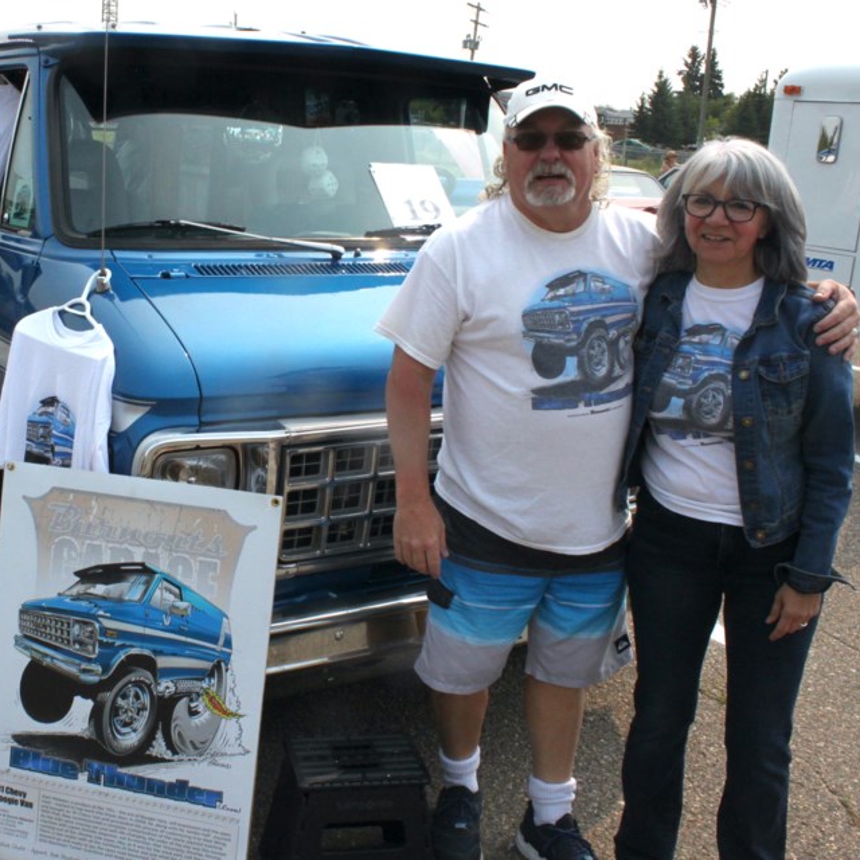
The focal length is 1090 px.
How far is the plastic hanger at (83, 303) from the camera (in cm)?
287.3
